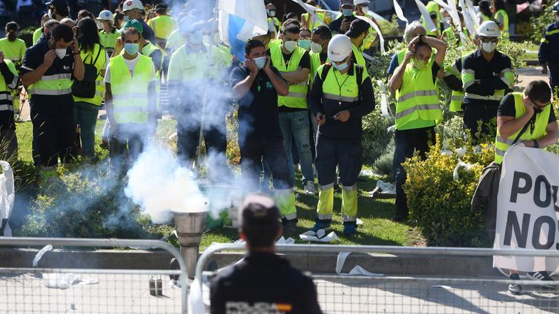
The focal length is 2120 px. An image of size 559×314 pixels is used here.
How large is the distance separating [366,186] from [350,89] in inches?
183

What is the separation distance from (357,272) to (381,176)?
7115mm

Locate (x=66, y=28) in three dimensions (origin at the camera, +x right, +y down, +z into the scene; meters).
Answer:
(-2.14, -1.29, 21.33)

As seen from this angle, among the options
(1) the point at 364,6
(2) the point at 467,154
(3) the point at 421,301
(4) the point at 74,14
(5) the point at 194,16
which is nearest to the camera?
(3) the point at 421,301

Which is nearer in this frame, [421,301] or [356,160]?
[421,301]

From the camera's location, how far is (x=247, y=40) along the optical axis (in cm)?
2033

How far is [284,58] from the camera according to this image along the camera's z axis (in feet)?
73.8

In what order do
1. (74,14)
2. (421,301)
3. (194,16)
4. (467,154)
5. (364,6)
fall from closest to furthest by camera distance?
(421,301) < (467,154) < (194,16) < (364,6) < (74,14)

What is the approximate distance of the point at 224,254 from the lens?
1770 cm

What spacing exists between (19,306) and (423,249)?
13.7ft

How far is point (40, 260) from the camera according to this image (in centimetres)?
1818

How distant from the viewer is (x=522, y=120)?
679 inches

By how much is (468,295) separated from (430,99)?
5.45 metres

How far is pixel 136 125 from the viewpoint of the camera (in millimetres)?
21741

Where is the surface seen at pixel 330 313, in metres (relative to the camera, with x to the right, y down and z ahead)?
(0.37, 1.14, 15.41)

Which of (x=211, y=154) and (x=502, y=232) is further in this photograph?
(x=211, y=154)

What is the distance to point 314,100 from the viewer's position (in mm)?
20012

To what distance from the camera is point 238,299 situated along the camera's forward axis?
28.7ft

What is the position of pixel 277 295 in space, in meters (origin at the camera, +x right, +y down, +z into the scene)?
(-0.01, 0.56, 8.66)

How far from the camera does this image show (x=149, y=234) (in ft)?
63.2

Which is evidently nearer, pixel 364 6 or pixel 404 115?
pixel 404 115

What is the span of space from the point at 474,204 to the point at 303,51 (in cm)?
536

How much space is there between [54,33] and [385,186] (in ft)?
14.4
